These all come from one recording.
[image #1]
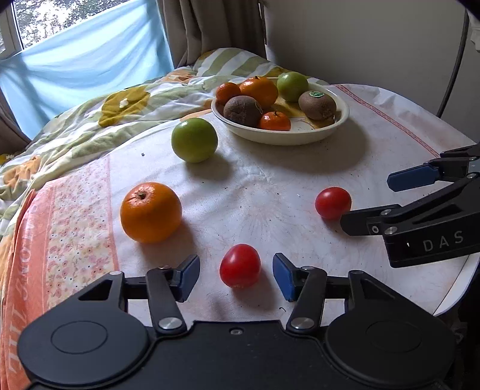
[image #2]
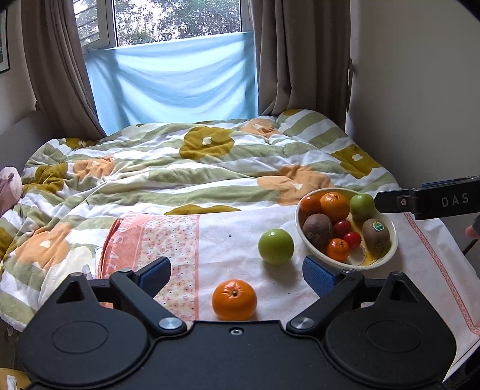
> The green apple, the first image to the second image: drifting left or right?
Right.
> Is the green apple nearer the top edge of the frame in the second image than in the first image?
No.
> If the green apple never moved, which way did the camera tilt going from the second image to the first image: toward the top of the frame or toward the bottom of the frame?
Toward the bottom of the frame.
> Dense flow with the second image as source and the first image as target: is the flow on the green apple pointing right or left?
Left.
